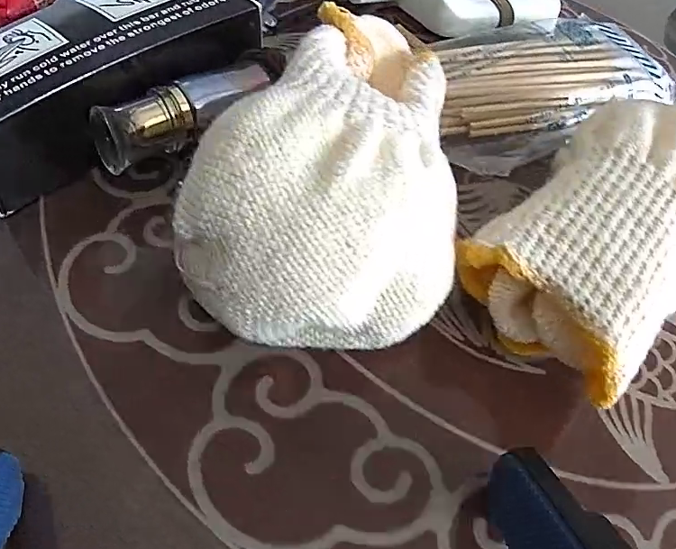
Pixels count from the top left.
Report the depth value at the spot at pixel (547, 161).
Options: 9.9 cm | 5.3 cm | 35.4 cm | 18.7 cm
18.7 cm
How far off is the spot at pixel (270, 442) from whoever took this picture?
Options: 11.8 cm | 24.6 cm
11.8 cm
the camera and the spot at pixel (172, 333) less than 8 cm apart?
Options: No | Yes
No
